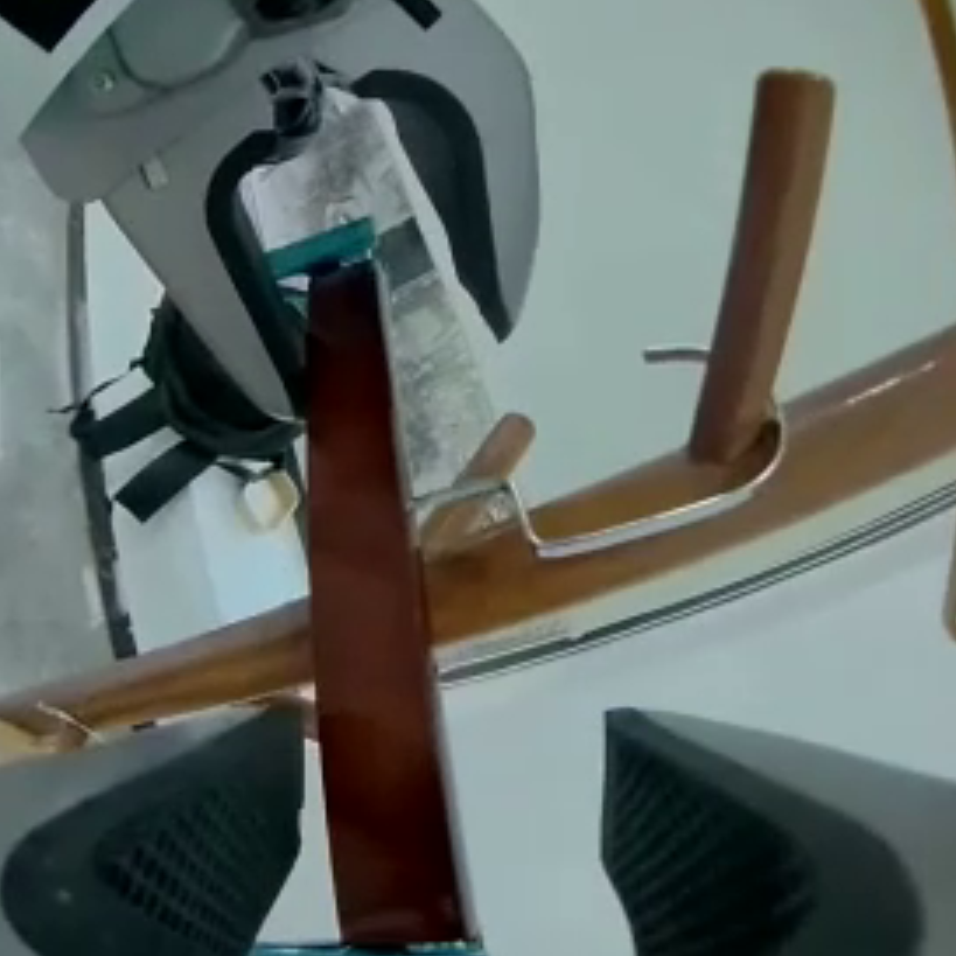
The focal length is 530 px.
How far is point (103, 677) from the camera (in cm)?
23.6
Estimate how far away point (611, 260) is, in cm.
90.3
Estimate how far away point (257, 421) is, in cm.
89.1
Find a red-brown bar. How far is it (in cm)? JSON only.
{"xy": [397, 873], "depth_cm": 9.3}
